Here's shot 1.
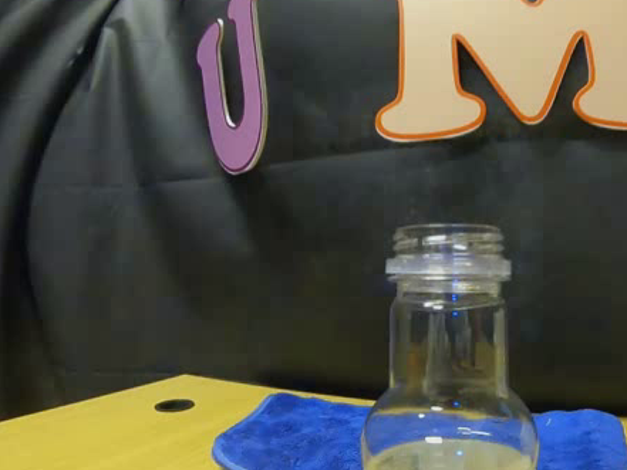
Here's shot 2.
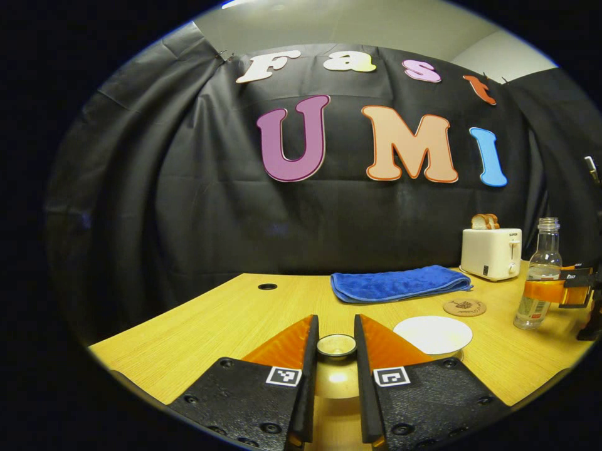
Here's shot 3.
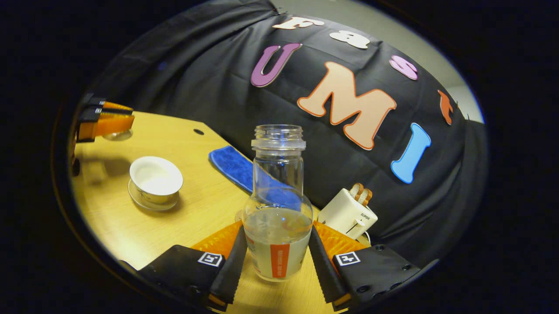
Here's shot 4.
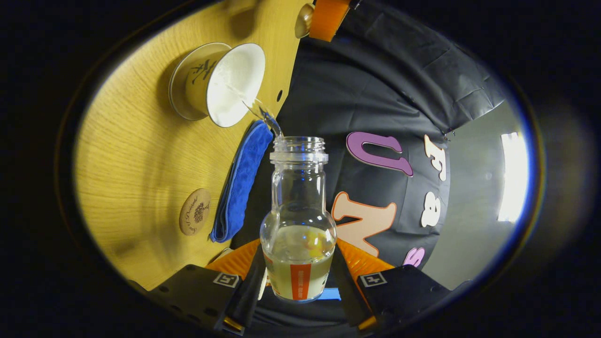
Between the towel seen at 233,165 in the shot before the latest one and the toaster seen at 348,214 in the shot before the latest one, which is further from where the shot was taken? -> the towel
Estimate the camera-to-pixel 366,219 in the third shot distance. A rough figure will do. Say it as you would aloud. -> eleven inches
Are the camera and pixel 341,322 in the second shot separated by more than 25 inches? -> no
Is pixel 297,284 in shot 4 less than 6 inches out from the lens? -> yes
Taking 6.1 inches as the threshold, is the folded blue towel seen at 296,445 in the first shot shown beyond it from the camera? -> yes
